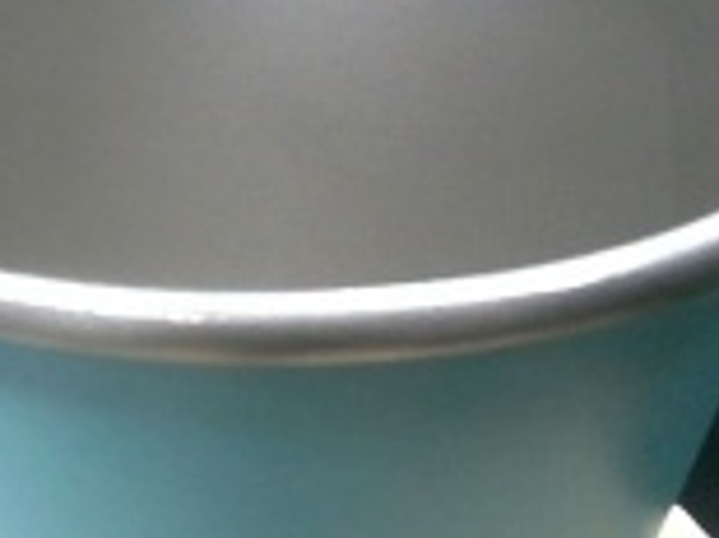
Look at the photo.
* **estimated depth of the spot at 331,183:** 147 mm
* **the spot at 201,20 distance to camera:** 136 mm
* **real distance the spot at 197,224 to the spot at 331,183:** 21 mm
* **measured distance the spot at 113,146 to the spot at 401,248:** 43 mm
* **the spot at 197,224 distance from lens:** 148 mm
